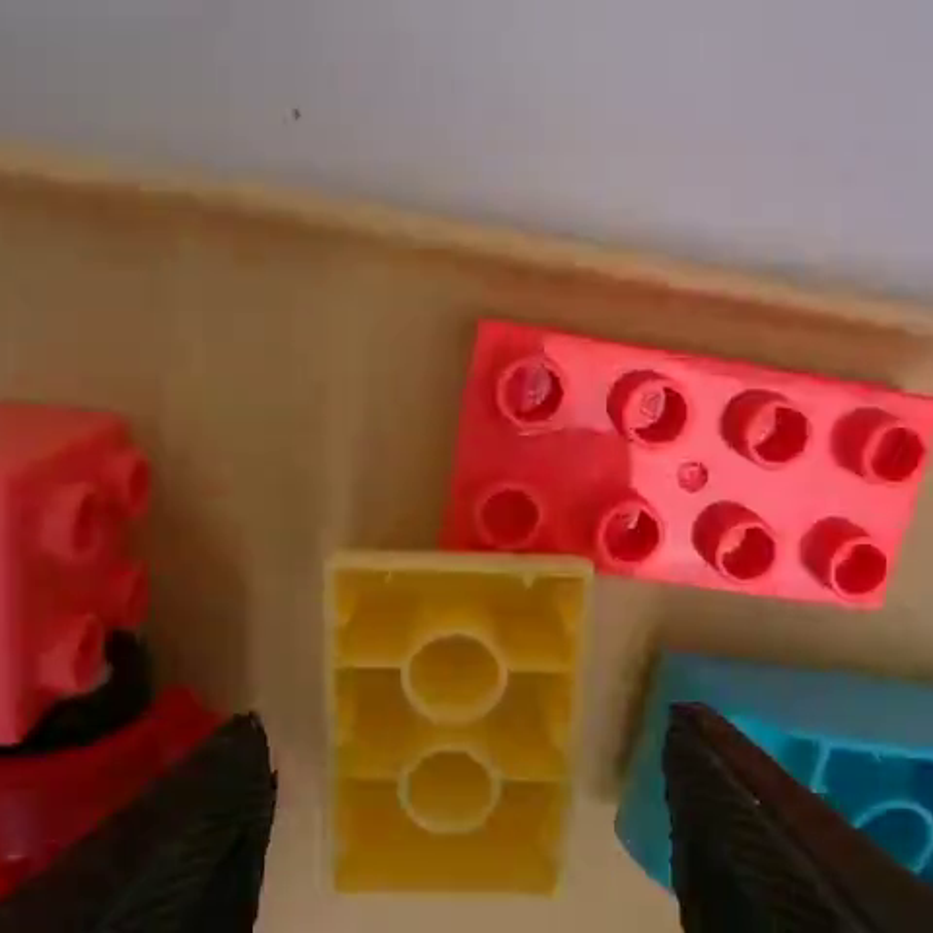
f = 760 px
Once the image is turned upside down by a half-turn rotation, is the red eight-stud brick located at 689,459 on the left or right of the teal block located at 860,766?

Right.

If a scanner bar swept this photo starting at its right side, which would it pass over later, the red eight-stud brick located at 689,459 or the teal block located at 860,766?

The red eight-stud brick.

